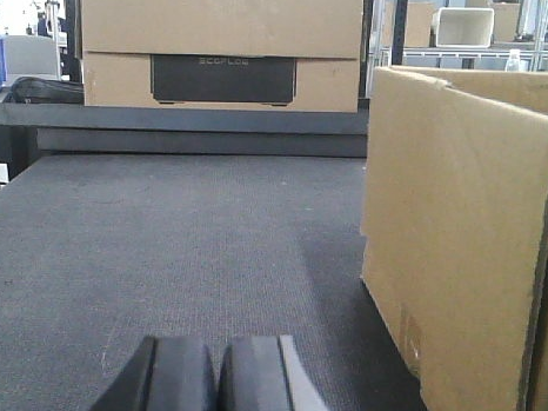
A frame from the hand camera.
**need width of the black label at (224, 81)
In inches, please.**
2.8

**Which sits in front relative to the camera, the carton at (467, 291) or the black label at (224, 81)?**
carton

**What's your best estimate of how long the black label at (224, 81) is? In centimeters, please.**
23.7

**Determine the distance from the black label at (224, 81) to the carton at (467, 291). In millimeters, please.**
728

